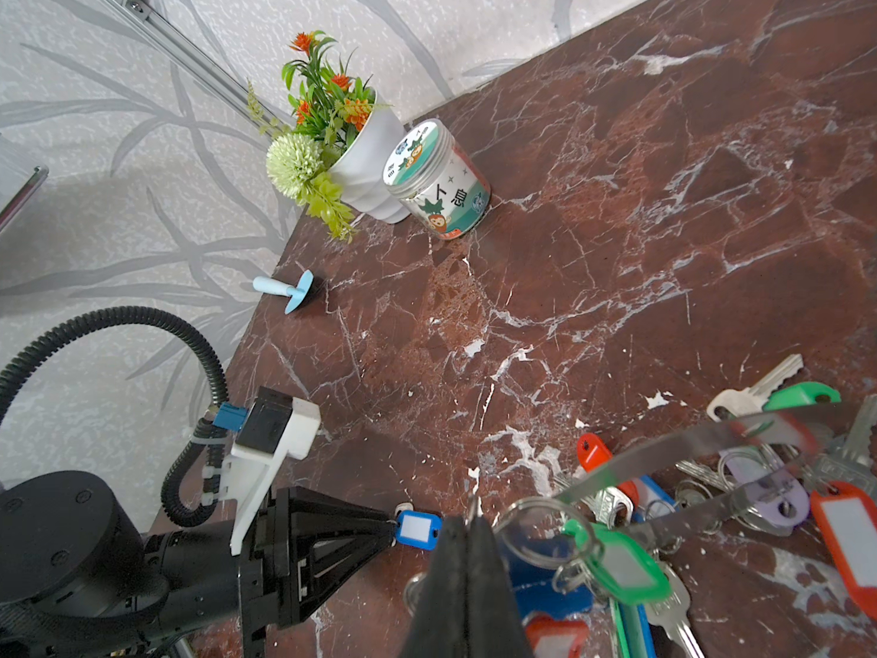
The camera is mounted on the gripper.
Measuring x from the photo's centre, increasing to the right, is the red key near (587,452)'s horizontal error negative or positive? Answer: positive
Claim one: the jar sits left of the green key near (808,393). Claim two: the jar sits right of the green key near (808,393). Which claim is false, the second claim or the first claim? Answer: the second claim
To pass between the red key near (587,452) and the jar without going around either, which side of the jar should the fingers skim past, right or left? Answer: right
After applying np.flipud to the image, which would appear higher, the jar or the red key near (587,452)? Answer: the red key
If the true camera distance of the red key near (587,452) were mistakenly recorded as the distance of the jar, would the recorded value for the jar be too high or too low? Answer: too low
